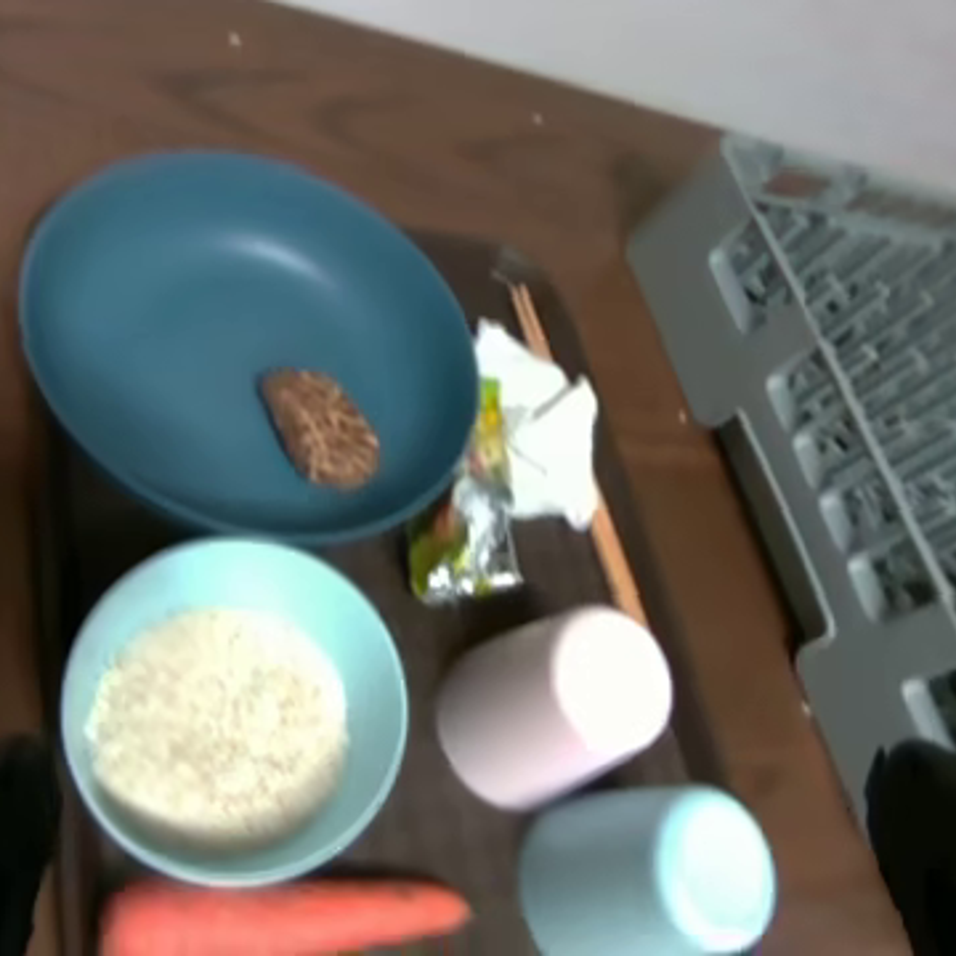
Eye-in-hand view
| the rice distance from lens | 32 cm |
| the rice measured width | 9 cm |
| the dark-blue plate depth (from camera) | 42 cm |
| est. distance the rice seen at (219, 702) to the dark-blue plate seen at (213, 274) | 21 cm |
